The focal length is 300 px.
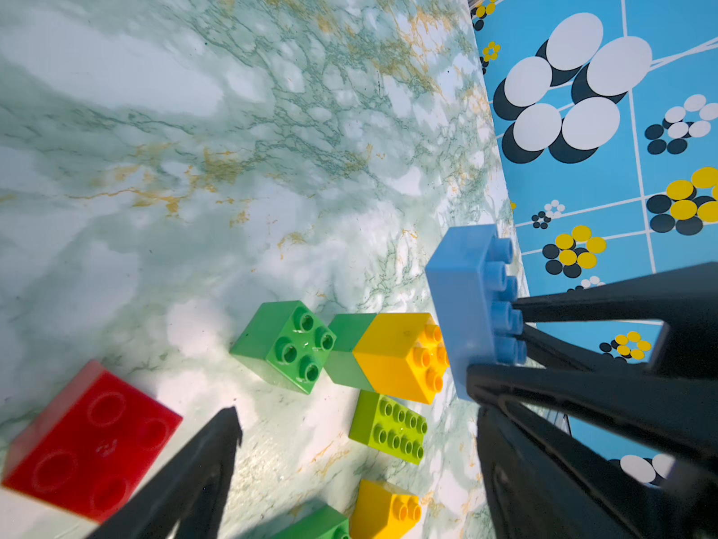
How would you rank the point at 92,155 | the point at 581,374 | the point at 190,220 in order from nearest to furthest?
the point at 581,374 < the point at 92,155 < the point at 190,220

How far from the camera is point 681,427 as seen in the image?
2.91 inches

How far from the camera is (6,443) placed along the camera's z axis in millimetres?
105

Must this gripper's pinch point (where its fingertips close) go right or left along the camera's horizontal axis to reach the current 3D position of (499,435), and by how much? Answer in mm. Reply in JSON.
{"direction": "right", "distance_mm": 40}

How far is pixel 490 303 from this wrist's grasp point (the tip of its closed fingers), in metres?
0.059

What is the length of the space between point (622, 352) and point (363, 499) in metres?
0.572

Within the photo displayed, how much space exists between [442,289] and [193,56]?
178 millimetres

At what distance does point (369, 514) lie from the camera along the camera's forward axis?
0.682 ft

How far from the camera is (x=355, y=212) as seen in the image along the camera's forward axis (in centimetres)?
24.6

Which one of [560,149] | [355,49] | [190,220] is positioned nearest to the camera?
[190,220]

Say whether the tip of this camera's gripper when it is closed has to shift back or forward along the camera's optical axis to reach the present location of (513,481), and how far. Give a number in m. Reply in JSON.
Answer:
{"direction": "back", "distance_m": 0.018}

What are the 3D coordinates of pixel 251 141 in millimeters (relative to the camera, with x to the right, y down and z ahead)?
(-67, -75, 182)

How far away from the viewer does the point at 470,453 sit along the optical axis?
34.0 centimetres

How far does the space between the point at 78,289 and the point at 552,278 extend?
2.213 feet

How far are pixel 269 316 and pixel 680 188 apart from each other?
622 millimetres

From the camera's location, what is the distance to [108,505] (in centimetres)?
9.3

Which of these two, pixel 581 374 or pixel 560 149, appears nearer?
pixel 581 374

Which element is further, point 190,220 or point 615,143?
point 615,143

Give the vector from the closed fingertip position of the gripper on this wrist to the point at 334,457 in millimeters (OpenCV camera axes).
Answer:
(-14, 71, 110)

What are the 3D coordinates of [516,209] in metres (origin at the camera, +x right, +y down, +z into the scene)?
(0.310, -0.112, 0.600)

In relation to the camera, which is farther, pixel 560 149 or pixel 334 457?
pixel 560 149

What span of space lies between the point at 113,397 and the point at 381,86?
303 millimetres

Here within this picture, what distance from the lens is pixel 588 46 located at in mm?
479

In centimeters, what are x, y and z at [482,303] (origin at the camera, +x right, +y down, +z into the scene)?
(4.0, 1.0, 10.1)

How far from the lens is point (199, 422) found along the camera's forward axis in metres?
0.149

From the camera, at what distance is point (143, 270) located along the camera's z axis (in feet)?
0.448

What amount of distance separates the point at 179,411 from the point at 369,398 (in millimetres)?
124
